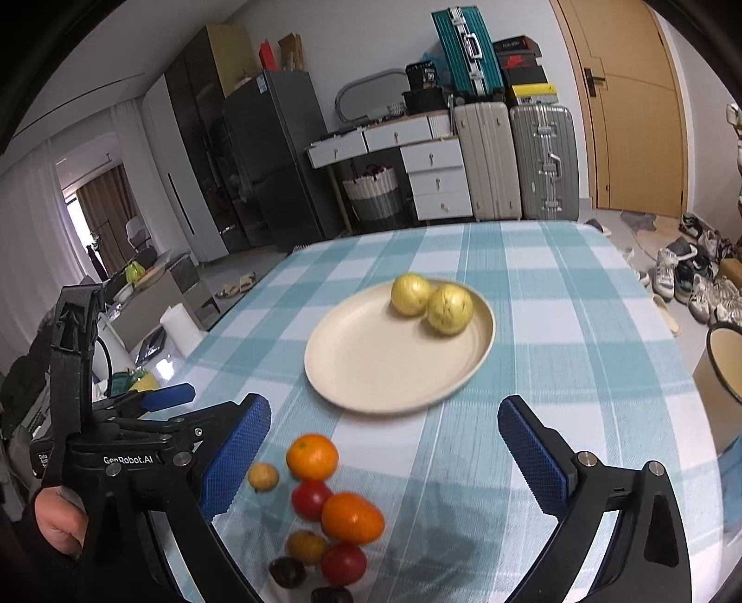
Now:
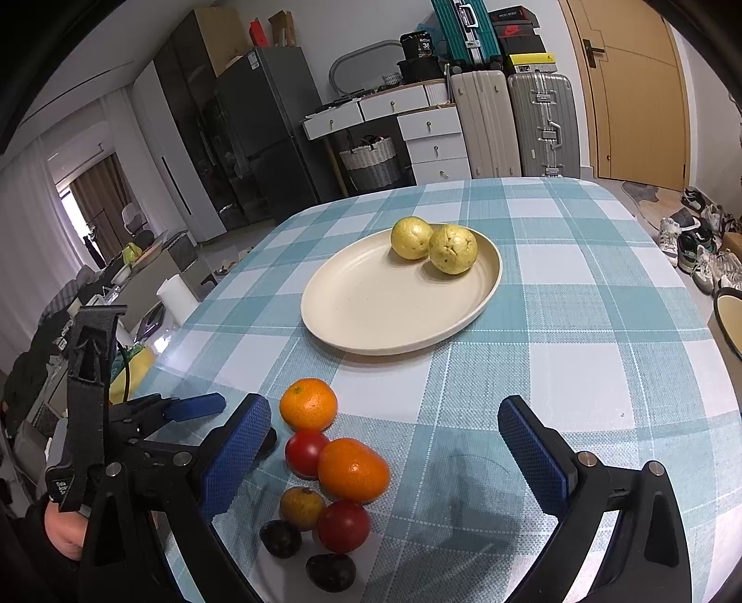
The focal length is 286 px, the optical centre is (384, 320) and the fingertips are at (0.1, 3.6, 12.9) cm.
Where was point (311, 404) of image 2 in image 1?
[315, 458]
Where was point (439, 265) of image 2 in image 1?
[436, 325]
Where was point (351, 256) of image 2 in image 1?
[352, 307]
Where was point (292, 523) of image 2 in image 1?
[298, 559]
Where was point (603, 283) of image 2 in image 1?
[592, 340]
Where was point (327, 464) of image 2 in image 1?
[330, 514]
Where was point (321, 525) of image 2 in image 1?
[323, 562]
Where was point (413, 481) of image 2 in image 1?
[404, 528]
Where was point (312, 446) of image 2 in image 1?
[316, 495]
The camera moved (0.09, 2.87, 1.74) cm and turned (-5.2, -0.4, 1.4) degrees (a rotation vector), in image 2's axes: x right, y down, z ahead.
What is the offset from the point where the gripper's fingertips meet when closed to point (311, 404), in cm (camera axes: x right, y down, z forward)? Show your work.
Match in image 1: (315, 458)
Lens distortion: too large to triangulate
Depth by eye ~ 17.1 cm
Right of the camera ~ -4.6 cm
Down from the camera ~ 5.3 cm
From the fingertips = (right, down, depth) - fingertips = (-4.6, 5.3, 17.1) - (0.1, 3.6, 12.9) = (-4.7, 1.7, 4.2) cm
Is that point where the fingertips would close? no
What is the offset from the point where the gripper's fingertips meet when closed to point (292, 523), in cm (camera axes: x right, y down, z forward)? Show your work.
Match in image 1: (298, 559)
Lens distortion: too large to triangulate
Depth by eye ~ 12.3 cm
Right of the camera ~ -5.1 cm
Down from the camera ~ 11.3 cm
From the fingertips = (right, down, depth) - fingertips = (-5.1, 11.3, 12.3) - (0.1, 3.6, 12.9) = (-5.2, 7.7, -0.6) cm
Is that point where the fingertips would close? no
